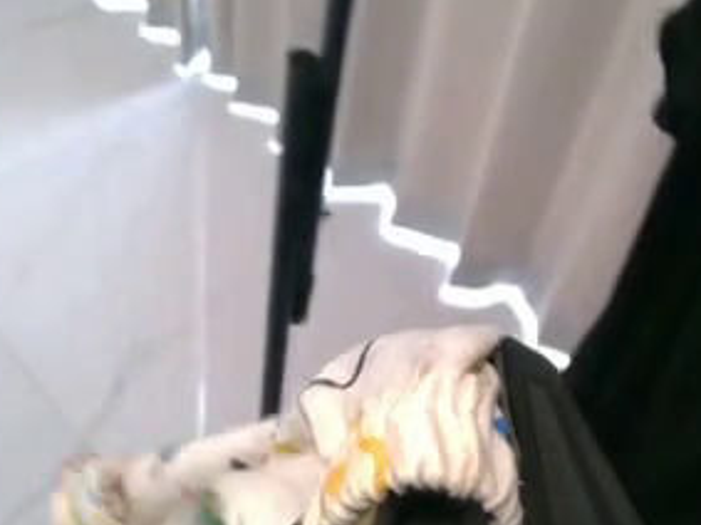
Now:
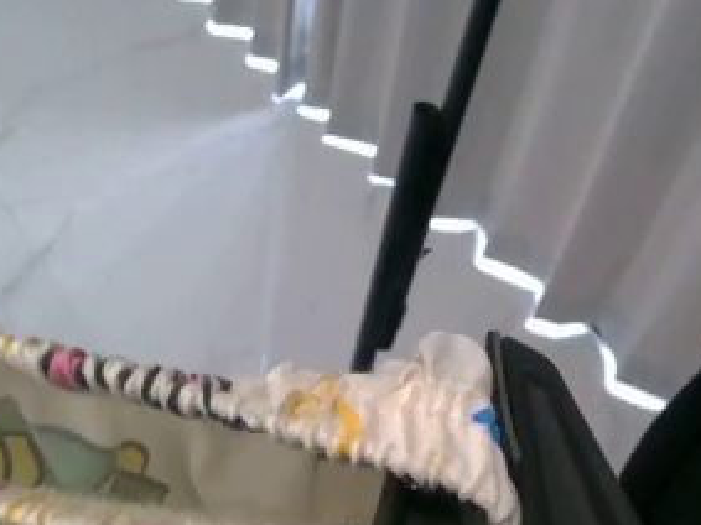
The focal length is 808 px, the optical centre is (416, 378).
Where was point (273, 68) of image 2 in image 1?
[175, 38]
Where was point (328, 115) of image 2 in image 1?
[235, 83]
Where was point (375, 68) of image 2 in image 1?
[280, 28]
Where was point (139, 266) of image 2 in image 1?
[48, 257]
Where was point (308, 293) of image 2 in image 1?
[230, 270]
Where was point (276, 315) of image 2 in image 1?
[197, 296]
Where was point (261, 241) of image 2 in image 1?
[176, 220]
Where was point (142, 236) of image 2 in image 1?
[48, 225]
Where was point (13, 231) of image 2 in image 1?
out of view
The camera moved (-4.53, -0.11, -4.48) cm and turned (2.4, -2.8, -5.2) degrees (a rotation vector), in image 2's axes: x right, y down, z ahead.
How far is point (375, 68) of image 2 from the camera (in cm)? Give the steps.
In image 1: (280, 28)
Lens distortion: small
Corrected for the turn = (280, 28) rotated by (-2.4, 2.8, 5.2) degrees = (352, 61)
Shift in x = 352 - 375 = -23 px
Pixels from centre = 352 - 416 = -64 px
Depth = (focal length × move right - pixels from centre × move ahead) / shift = (808 × (-4.53) - (-64) × (-4.48)) / (-23) = (-3660.24 - 286.72) / (-23) = -3946.96 / (-23) = 171.6 cm
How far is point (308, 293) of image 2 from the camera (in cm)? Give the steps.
In image 1: (230, 270)
Lens distortion: small
Corrected for the turn = (230, 270) rotated by (-2.4, 2.8, 5.2) degrees = (281, 291)
Shift in x = 281 - 308 = -27 px
Pixels from centre = 281 - 416 = -135 px
Depth = (focal length × move right - pixels from centre × move ahead) / shift = (808 × (-4.53) - (-135) × (-4.48)) / (-27) = (-3660.24 - 604.8) / (-27) = -4265.04 / (-27) = 158.0 cm
